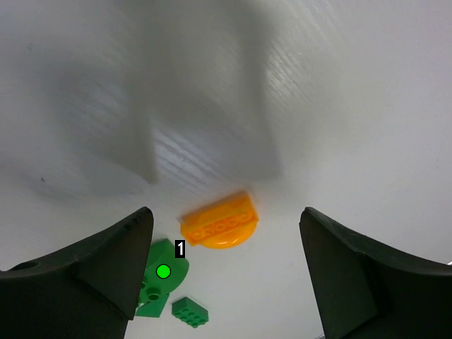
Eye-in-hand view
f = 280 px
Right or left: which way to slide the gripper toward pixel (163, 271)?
left
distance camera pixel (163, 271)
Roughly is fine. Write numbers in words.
eighteen centimetres
